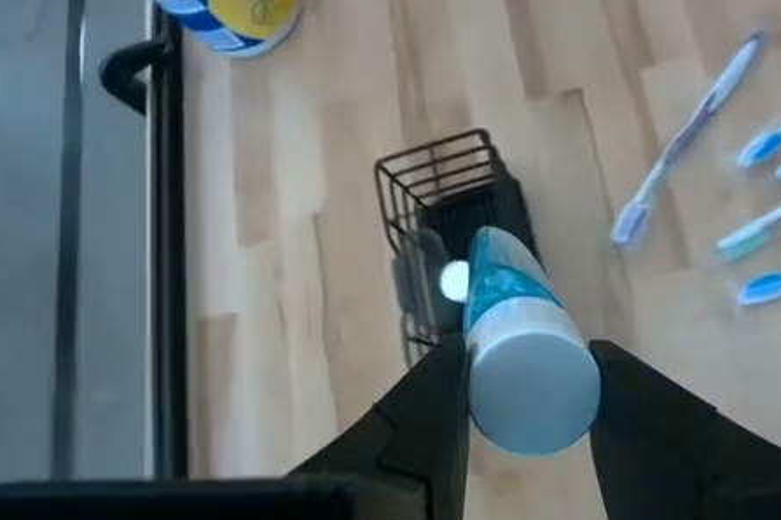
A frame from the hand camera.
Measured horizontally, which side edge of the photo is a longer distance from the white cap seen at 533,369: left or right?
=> left
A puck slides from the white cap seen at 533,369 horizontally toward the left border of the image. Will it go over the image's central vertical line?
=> yes
